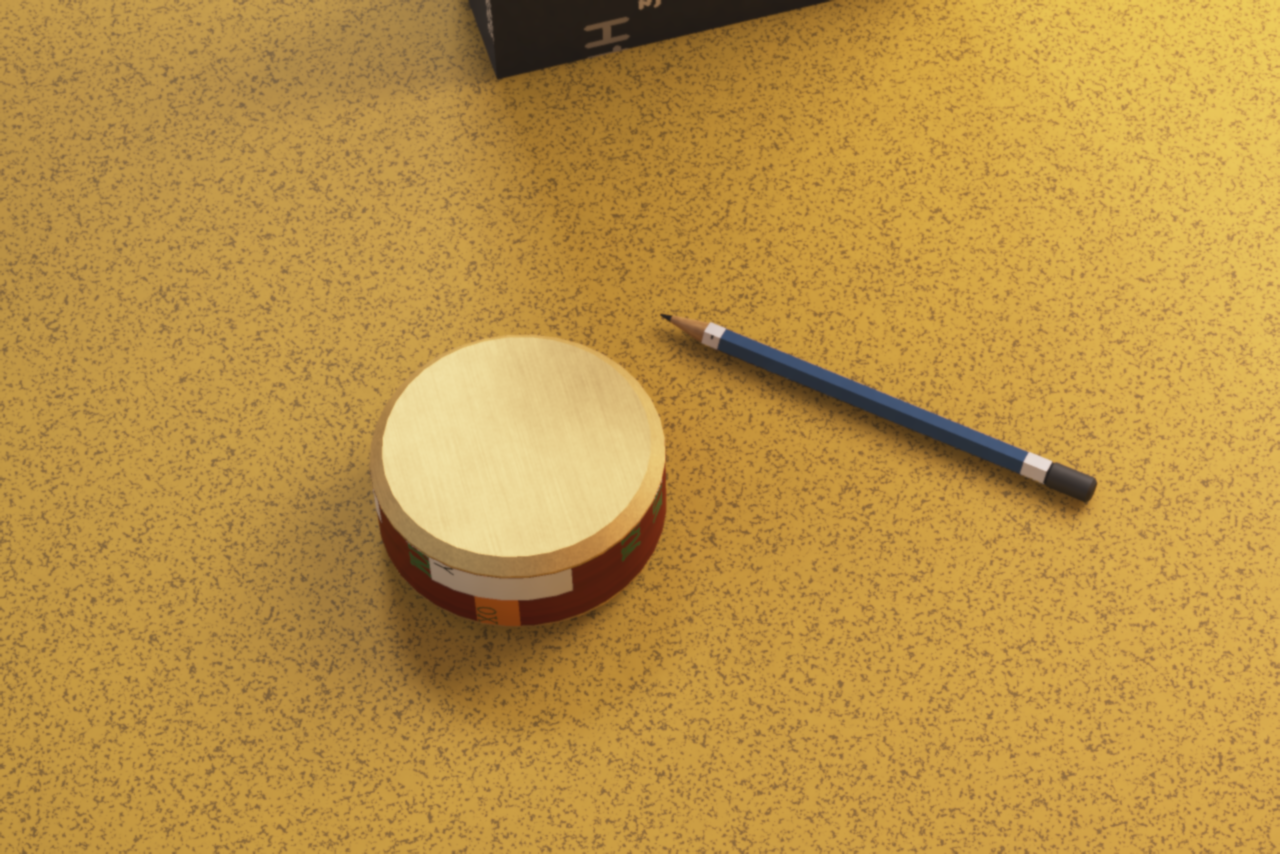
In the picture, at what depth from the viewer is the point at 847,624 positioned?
0.861 metres

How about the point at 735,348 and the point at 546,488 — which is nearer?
the point at 546,488

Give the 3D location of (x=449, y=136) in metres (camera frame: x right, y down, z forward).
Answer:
(-0.062, -0.094, 0.972)

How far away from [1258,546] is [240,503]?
0.983ft

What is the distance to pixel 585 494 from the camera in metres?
0.847

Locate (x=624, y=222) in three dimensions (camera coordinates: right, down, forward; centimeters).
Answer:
(-0.5, -6.5, 95.0)

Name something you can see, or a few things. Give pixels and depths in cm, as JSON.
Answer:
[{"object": "pencil", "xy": [891, 408], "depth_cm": 89.6}]

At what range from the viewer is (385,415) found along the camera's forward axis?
2.842 ft

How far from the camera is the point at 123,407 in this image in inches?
35.88

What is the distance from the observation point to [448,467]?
2.799 ft

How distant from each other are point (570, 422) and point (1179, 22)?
274 millimetres

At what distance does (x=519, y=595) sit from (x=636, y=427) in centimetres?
6.0

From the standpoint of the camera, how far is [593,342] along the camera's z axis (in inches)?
36.30

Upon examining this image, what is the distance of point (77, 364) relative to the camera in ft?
3.023

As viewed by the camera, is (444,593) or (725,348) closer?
(444,593)

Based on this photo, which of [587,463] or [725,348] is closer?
[587,463]

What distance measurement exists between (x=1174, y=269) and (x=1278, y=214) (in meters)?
0.041

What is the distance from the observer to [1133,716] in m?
0.841
